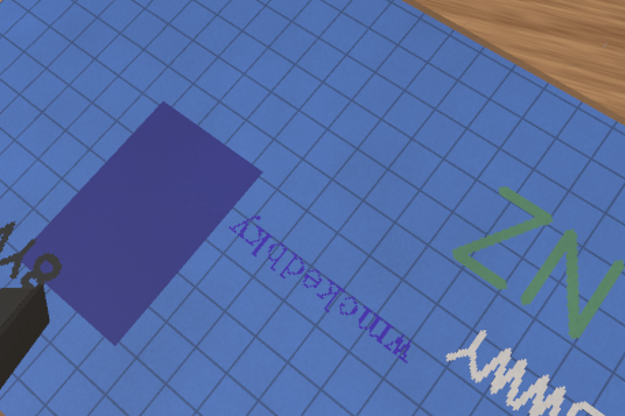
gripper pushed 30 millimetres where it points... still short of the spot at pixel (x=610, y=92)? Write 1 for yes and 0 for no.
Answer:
1
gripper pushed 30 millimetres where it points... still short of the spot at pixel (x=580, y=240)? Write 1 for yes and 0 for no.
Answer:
1
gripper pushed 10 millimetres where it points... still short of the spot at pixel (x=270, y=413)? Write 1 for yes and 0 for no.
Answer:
1
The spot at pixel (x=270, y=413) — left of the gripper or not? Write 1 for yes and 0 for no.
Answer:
1
